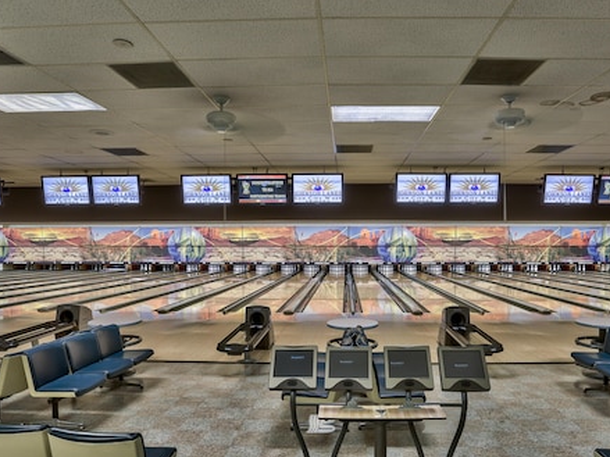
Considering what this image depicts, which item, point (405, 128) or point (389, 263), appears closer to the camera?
point (405, 128)

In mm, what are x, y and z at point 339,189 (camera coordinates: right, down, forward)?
(501, -542, 6645)

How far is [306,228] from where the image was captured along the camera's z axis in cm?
1614

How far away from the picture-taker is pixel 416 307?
7974 millimetres

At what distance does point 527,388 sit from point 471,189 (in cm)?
324

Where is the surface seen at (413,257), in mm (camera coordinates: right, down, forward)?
(3715, 1006, 15802)

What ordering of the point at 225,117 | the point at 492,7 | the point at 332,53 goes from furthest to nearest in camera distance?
the point at 225,117 > the point at 332,53 > the point at 492,7

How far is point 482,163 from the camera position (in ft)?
21.5

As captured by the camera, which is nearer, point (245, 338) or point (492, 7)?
point (492, 7)

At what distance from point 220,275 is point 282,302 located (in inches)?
266

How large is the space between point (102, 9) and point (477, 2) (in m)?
1.89

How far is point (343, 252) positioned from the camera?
15901 mm

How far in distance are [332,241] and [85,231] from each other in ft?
29.7

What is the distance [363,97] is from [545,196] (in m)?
3.78

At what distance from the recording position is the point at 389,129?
16.0 ft

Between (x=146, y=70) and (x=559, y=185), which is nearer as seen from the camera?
(x=146, y=70)

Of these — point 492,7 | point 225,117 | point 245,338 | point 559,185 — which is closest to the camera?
point 492,7

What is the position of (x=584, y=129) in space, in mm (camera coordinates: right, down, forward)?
(2882, -1015, 4713)

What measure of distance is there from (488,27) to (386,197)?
4883 millimetres

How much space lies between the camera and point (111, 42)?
9.66ft

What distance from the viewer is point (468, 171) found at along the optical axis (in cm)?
707

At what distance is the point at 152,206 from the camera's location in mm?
7882

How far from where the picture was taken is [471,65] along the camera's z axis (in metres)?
3.17
